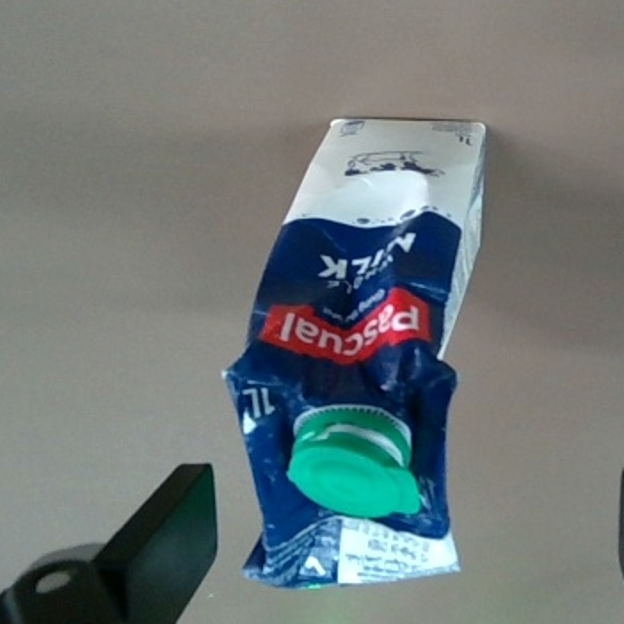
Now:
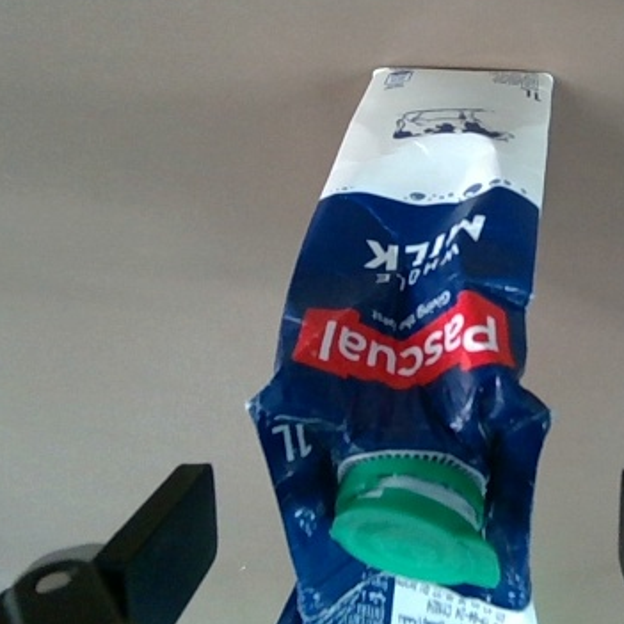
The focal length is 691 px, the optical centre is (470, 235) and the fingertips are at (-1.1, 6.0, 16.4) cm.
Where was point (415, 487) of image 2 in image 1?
[353, 431]
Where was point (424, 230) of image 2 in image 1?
[367, 247]
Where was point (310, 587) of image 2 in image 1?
[272, 523]
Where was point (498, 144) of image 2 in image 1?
[430, 179]
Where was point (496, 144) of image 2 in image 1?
[429, 179]
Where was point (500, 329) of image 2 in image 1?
[422, 316]
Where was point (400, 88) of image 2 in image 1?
[353, 135]
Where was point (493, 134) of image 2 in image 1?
[426, 171]
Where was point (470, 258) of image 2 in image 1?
[401, 264]
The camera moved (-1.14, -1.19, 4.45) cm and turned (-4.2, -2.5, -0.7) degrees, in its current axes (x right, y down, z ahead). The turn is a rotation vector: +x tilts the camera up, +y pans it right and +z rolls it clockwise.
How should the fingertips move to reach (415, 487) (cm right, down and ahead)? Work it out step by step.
In image 1: (353, 431)
Lens distortion: small
Without the rotation = (353, 431) rotated by (4.2, 2.5, 0.7) degrees = (384, 375)
Shift in y = 375 - 487 = -112 px
Pixels from centre = 375 - 235 = 140 px
Depth = (focal length · move down - pixels from centre · move ahead) / shift = (691 · (-1.19) - 140 · 4.45) / (-112) = (-822.29 - 623) / (-112) = -1445.29 / (-112) = 12.9 cm
Right of the camera = (x - centre x) · depth / focal length = (415 - 470) · 12.9 / 691 = -1.0 cm
Down from the camera = (y - centre y) · depth / focal length = (487 - 235) · 12.9 / 691 = 4.7 cm
From the fingertips = (right, down, depth) - fingertips = (-1.0, 4.7, 12.9) - (-1.1, 6.0, 16.4) = (0.1, -1.3, -3.5) cm
Would closing now pinch that exact spot? maybe
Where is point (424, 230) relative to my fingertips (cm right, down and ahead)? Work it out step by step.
In image 1: (367, 247)
Lens distortion: small
Without the rotation = (367, 247) rotated by (4.2, 2.5, 0.7) degrees = (398, 195)
Shift in y = 195 - 230 = -35 px
Pixels from centre = 195 - 235 = -40 px
Depth = (focal length · move down - pixels from centre · move ahead) / shift = (691 · (-1.19) - (-40) · 4.45) / (-35) = (-822.29 - (-178)) / (-35) = -644.29 / (-35) = 18.4 cm
Right of the camera = (x - centre x) · depth / focal length = (424 - 470) · 18.4 / 691 = -1.2 cm
Down from the camera = (y - centre y) · depth / focal length = (230 - 235) · 18.4 / 691 = -0.1 cm
From the fingertips = (right, down, depth) - fingertips = (-1.2, -0.1, 18.4) - (-1.1, 6.0, 16.4) = (-0.1, -6.1, 2.0) cm
Would closing now pinch that exact spot? no
